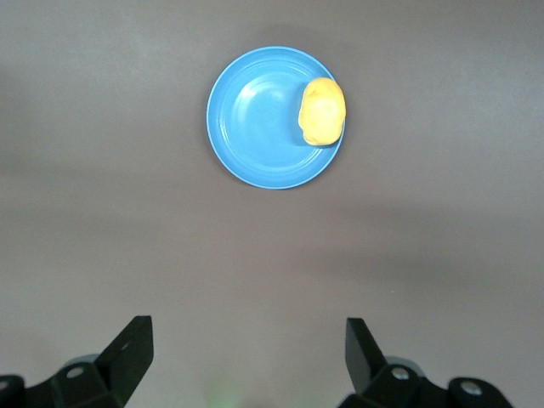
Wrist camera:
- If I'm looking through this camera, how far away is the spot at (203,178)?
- 52.0 centimeters
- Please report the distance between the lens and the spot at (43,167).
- 52.0 centimeters
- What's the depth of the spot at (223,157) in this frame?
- 49.5 centimeters
